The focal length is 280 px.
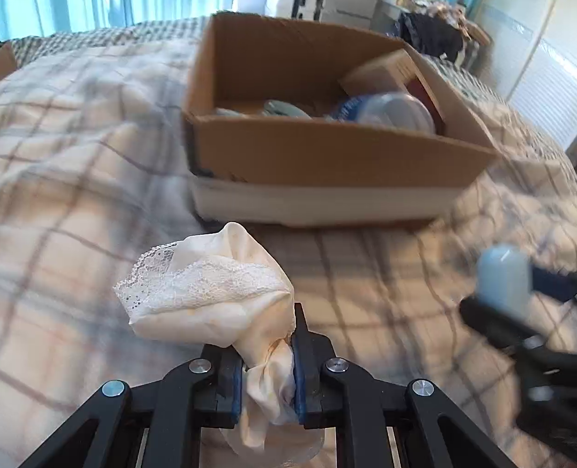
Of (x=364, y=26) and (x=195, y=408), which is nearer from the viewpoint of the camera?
(x=195, y=408)

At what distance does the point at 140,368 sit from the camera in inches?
4.01

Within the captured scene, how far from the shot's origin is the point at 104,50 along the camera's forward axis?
315 mm

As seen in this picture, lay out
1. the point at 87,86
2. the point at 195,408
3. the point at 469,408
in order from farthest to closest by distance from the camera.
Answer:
the point at 87,86 → the point at 469,408 → the point at 195,408

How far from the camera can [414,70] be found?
7.77 inches

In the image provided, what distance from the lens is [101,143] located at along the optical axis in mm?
175

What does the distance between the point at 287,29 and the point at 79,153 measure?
8.79 inches

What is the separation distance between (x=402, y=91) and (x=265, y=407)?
0.237 m

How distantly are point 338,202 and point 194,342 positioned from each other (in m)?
0.132

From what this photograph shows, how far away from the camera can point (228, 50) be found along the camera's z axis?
0.239 m

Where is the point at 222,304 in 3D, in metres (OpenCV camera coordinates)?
(-0.020, 0.021, 0.082)

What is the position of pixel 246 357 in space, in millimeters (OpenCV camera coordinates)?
(-13, 38, 81)

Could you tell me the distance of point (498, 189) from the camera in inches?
11.50

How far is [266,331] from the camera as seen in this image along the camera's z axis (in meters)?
0.084

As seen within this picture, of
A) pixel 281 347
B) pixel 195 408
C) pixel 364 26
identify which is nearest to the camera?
pixel 195 408

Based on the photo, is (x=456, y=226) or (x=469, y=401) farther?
(x=456, y=226)

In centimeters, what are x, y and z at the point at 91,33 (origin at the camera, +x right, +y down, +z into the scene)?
(-38.5, -41.5, 36.0)

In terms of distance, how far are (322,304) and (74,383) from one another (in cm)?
16.1

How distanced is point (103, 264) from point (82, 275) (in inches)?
0.62

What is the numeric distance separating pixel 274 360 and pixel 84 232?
13.6 centimetres

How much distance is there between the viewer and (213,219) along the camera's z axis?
185 mm

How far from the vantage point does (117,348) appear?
10.3 cm

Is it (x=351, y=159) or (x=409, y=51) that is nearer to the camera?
(x=351, y=159)
